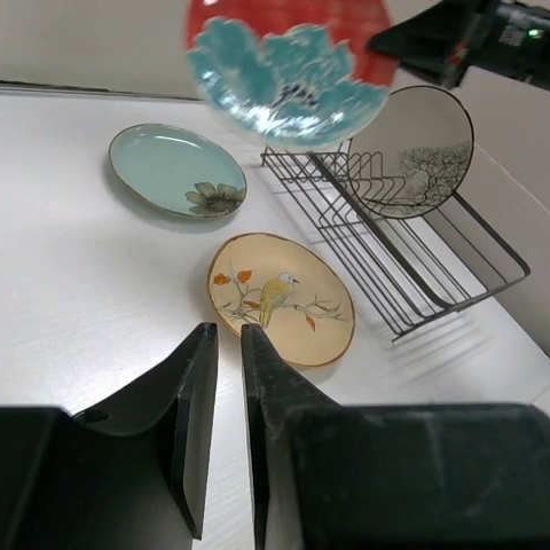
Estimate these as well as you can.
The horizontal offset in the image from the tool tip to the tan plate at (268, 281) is 1.5 in to the right.
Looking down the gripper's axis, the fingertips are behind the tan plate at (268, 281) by 11.0 in.
